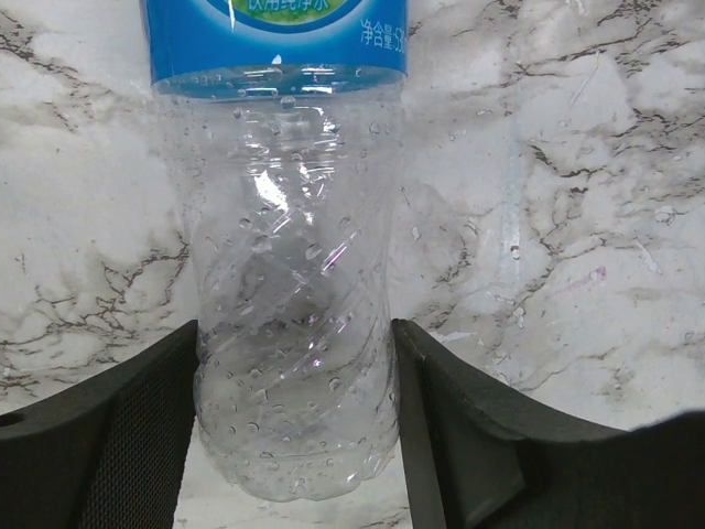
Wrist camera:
z offset the blue-labelled bottle seen at (291, 276) from pixel (462, 431) ... 3 centimeters.
pixel (219, 391) camera range ... 12 centimeters.
viewer distance to pixel (67, 344) ... 17 centimeters.
closer: pixel (638, 313) or pixel (122, 485) ... Pixel (122, 485).
pixel (633, 187) depth (from camera) ... 19 centimeters.
pixel (7, 104) depth ... 14 centimeters.
point-to-point distance pixel (67, 344)–the blue-labelled bottle seen at (291, 276) ... 11 centimeters.
